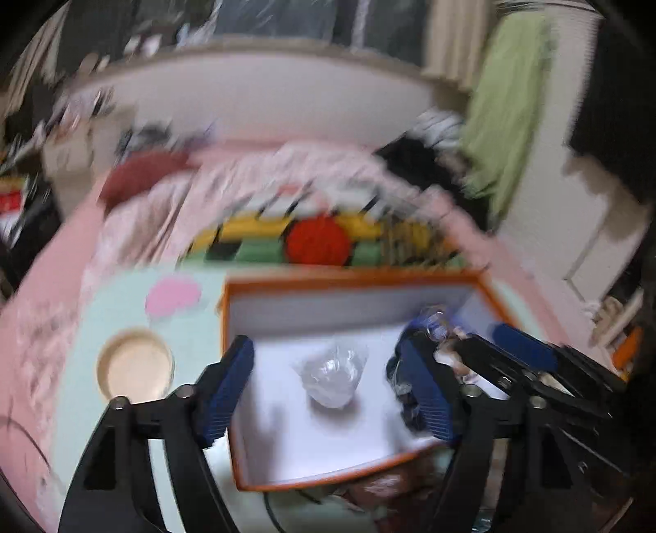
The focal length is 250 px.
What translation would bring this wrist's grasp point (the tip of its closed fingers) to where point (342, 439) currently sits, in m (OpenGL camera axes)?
(0.011, -0.073, -0.015)

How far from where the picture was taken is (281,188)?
0.303 metres

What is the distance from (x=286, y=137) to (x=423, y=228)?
1052mm

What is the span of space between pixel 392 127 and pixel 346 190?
3.488ft

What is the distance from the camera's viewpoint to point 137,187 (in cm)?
55.6

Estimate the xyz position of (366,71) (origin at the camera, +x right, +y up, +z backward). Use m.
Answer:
(0.185, 0.972, -0.876)

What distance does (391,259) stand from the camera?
28.1 cm

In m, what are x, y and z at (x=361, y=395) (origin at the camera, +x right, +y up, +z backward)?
(0.026, -0.085, -0.173)

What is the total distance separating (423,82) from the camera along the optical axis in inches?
35.60

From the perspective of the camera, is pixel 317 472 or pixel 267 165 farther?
pixel 267 165

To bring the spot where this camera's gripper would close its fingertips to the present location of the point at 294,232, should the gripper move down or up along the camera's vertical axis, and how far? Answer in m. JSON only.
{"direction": "up", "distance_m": 0.083}

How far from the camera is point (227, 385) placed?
0.081 meters

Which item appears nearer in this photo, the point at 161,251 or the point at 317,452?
the point at 317,452

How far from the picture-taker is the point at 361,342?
0.207m

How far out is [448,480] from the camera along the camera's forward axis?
0.039 metres

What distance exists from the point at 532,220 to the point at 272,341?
41.75 inches

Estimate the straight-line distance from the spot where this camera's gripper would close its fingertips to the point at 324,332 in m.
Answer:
0.076

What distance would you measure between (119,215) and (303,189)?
0.400m

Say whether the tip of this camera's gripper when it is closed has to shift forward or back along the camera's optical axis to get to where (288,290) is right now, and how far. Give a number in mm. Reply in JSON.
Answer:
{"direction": "forward", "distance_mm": 32}

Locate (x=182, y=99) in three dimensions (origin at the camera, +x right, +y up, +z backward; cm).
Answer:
(-68.1, 85.1, -81.7)

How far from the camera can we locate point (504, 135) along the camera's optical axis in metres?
0.701

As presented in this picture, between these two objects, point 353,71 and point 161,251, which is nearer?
point 161,251

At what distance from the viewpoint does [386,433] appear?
0.500ft

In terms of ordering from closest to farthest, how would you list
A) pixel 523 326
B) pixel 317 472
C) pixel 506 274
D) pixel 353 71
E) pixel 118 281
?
pixel 317 472
pixel 118 281
pixel 523 326
pixel 506 274
pixel 353 71

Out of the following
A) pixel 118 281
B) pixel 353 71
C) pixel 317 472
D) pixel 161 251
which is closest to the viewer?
pixel 317 472

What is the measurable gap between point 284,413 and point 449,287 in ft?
0.565

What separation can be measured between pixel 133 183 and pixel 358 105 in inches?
40.10
